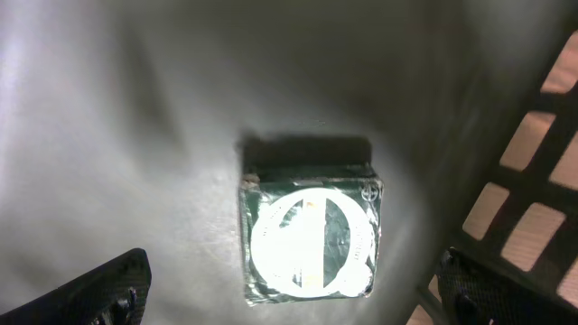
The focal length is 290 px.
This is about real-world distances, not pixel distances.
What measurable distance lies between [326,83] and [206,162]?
0.228ft

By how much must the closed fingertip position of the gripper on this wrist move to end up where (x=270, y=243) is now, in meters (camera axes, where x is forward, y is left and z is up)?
(0.033, 0.008, -0.001)

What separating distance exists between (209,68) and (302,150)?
5.7 cm

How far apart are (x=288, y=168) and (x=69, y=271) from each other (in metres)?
0.13

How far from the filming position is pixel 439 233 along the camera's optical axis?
15.8cm

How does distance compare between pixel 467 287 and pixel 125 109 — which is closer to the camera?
pixel 467 287

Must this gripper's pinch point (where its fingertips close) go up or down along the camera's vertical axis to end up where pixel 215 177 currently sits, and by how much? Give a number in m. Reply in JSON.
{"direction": "up", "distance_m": 0.027}

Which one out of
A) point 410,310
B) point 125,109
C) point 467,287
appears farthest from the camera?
point 410,310

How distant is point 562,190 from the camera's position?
108 mm

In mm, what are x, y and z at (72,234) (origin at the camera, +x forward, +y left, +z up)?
(147, 111, -36)

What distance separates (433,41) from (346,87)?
0.152ft

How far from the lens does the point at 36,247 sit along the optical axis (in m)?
0.15

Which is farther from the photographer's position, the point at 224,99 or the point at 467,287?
the point at 224,99

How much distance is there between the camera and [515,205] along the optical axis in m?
0.12

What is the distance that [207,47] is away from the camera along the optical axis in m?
0.13

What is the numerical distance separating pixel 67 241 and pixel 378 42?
0.18 m

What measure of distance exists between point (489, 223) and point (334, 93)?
9.2cm

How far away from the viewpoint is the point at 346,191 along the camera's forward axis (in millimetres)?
126

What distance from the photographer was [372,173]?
0.450 ft

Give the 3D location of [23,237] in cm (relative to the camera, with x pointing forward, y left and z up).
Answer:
(14.6, 13.5, -3.8)

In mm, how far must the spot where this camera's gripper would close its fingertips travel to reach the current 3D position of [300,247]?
35

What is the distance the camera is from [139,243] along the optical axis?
152 mm

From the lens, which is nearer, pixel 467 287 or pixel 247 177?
pixel 467 287

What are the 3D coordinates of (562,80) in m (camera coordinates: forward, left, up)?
(0.123, -0.115, 0.035)

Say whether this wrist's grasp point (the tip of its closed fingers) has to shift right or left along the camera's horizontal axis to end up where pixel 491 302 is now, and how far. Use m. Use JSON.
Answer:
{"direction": "right", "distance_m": 0.048}

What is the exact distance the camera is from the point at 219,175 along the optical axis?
0.15 meters

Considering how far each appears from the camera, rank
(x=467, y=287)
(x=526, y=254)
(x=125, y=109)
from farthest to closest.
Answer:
(x=125, y=109)
(x=526, y=254)
(x=467, y=287)
